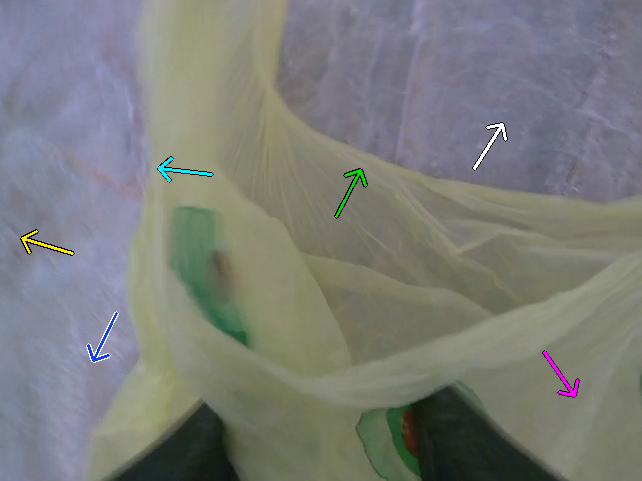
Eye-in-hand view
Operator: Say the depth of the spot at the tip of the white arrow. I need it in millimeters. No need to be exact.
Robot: Approx. 134 mm
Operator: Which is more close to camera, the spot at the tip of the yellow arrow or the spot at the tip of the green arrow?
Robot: The spot at the tip of the green arrow
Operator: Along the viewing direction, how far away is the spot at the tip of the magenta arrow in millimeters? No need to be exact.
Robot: Approx. 116 mm
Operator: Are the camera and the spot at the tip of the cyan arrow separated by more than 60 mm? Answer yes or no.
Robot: Yes
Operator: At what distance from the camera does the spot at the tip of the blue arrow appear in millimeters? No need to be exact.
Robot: Approx. 154 mm
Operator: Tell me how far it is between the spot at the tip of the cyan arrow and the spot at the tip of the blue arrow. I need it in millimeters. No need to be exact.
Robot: Approx. 80 mm
